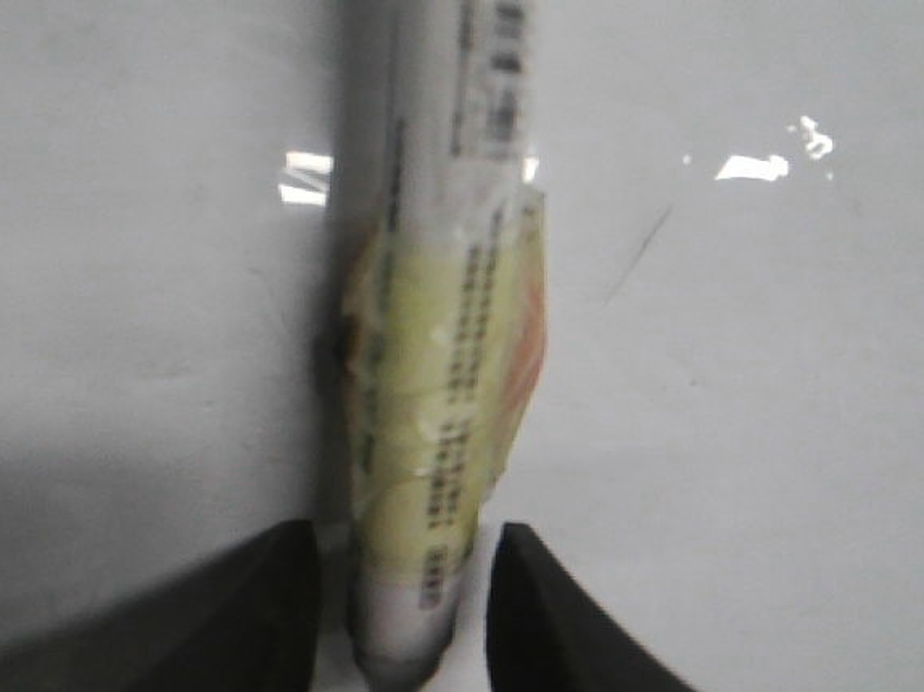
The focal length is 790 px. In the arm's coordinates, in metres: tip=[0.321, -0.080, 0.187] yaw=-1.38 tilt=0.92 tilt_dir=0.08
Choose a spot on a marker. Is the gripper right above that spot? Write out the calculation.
Marker: pixel (446, 285)
Where the gripper would land: (407, 579)
Gap right in the picture ≈ -0.006 m (as if seen from straight overhead; perspective puts the point's pixel right of the landing spot)
Gap up in the picture ≈ 0.016 m
Picture right, in the arm's axes = (cos(yaw), sin(yaw)) = (cos(-1.38), sin(-1.38)) = (0.190, -0.982)
Picture up, in the arm's axes = (-sin(yaw), cos(yaw)) = (0.982, 0.190)
Move = gap right * picture right + gap up * picture up = -0.006 * (0.190, -0.982) + 0.016 * (0.982, 0.190) = (0.015, 0.009) m
Goal = tip + move = (0.321, -0.080) + (0.015, 0.009) = (0.336, -0.071) m
Length of the move = sqrt(0.015^2 + 0.009^2) = 0.017 m
Lined up (within 0.02 m)? 0.017 < 0.02, so yes
